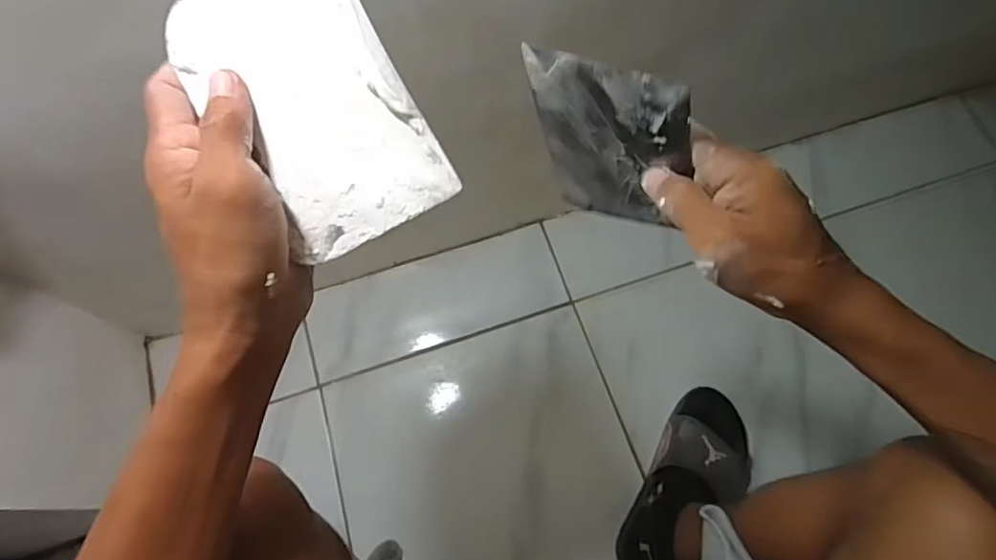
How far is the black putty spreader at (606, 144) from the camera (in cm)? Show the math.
Endpoints: (522, 44), (668, 224)
Physical span ~ 13.6 cm
Apparent span = sqrt((668 - 522)**2 + (224 - 44)**2) = 232 px
Focal length ~ 560 px
Depth = focal length * physical span / apparent span = 560 * 13.6 / 232 = 32.8 cm
